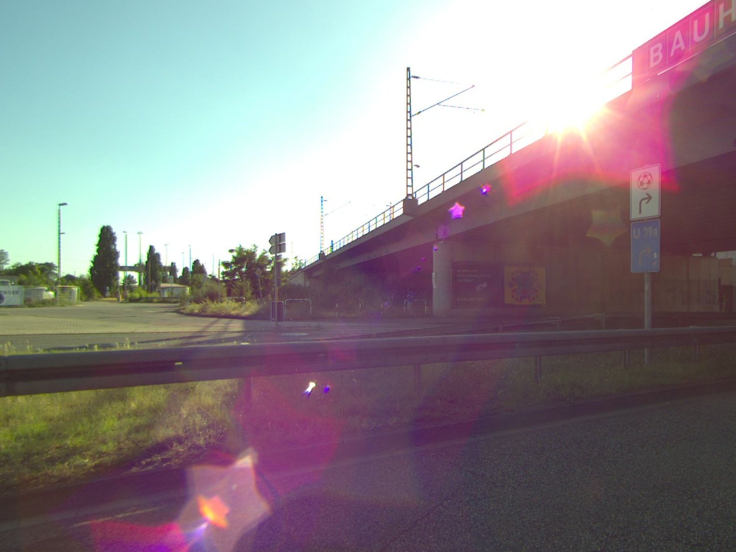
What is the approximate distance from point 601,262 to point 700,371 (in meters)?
30.7

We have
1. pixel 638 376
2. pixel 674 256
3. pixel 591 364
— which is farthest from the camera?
pixel 674 256

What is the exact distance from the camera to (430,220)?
112ft

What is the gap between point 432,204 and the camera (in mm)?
27299

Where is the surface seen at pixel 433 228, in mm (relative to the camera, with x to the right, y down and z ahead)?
(4296, -2980, 31349)

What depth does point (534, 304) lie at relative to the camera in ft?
108

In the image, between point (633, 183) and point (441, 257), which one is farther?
point (441, 257)

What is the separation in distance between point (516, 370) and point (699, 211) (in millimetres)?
19870

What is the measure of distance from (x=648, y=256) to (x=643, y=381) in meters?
36.0

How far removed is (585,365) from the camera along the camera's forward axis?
7.73m

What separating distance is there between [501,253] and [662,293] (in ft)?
53.1

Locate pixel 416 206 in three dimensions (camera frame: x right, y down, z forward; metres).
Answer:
(3.08, -4.16, 29.99)

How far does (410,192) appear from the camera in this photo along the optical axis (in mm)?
30677

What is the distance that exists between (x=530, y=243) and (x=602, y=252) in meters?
6.64

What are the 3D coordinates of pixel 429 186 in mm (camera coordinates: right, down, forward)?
(3622, -5020, 28174)

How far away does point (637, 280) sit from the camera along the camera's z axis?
36698 mm

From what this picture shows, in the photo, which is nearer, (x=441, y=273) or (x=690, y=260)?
(x=441, y=273)

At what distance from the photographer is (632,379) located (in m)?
6.45

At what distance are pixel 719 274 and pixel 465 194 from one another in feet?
107

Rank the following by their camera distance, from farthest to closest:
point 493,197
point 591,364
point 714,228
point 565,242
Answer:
point 565,242 → point 714,228 → point 493,197 → point 591,364

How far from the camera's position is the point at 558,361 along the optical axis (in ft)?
25.7

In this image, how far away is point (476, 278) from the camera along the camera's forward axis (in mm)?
31292

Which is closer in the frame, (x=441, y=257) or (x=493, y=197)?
(x=493, y=197)
